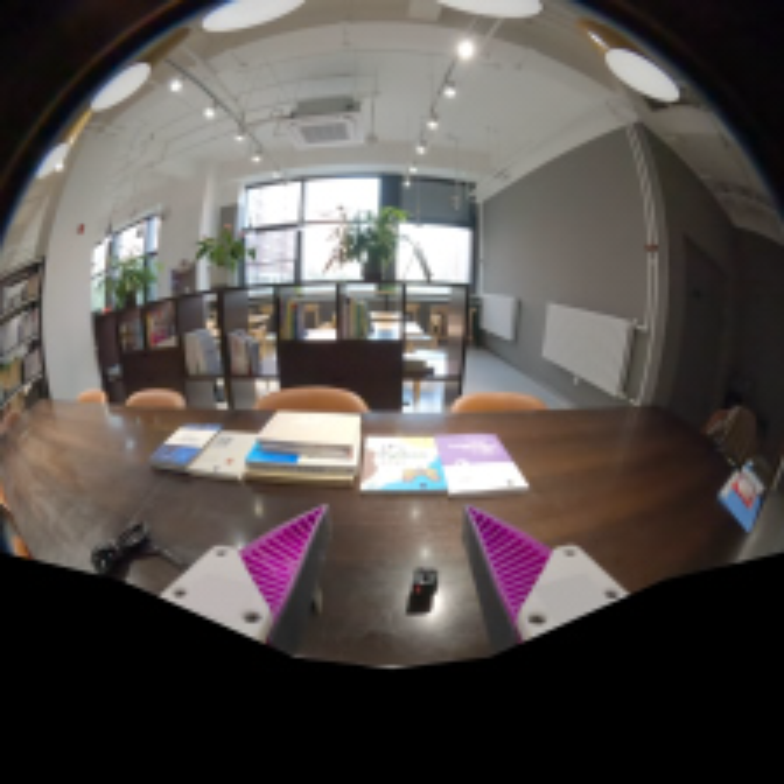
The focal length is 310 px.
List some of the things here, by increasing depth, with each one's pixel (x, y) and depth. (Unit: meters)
small black device: [425, 582], 0.372 m
blue book: [260, 460], 0.661 m
thick white book: [225, 460], 0.704 m
thick white book: [337, 435], 0.719 m
blue book: [187, 442], 0.740 m
purple and white book: [474, 463], 0.744 m
orange chair: [152, 397], 1.085 m
orange chair: [313, 397], 1.119 m
orange chair: [481, 400], 1.151 m
green potted plant: [369, 239], 1.721 m
green potted plant: [225, 250], 1.795 m
dark wooden bookshelf: [369, 369], 1.841 m
white radiator: [593, 348], 2.606 m
white radiator: [498, 316], 5.081 m

